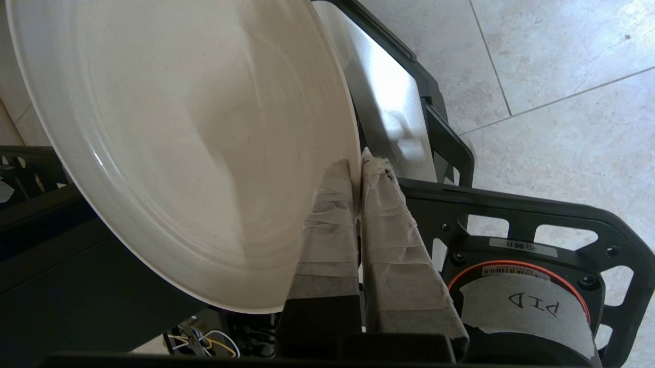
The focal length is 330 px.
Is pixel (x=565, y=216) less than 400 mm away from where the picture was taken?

Yes.

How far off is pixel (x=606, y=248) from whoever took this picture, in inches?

Approximately 8.1 in.

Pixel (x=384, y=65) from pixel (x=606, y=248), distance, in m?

Approximately 0.303 m.

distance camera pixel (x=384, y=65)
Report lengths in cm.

Approximately 41.5 cm.

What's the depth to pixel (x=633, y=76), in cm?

Approximately 50.4 cm.

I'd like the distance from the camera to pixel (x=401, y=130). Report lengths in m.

Approximately 0.439 m.

